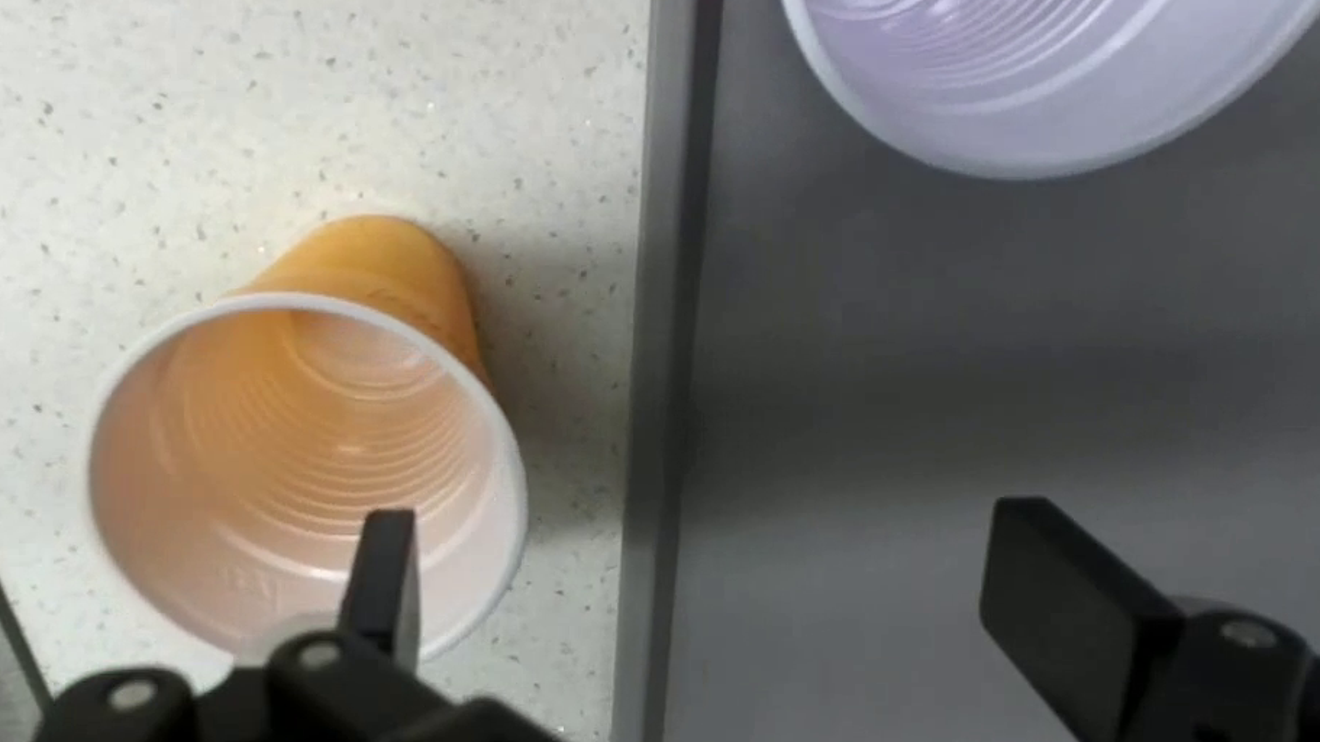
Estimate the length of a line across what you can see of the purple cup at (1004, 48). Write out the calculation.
Real span ≈ 7.8 cm
Edges: (800, 48), (1288, 48)
Span in pixels = 1288 − 800 = 488 px
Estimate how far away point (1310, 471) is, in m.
0.34
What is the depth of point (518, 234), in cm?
31.2
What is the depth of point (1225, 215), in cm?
30.1
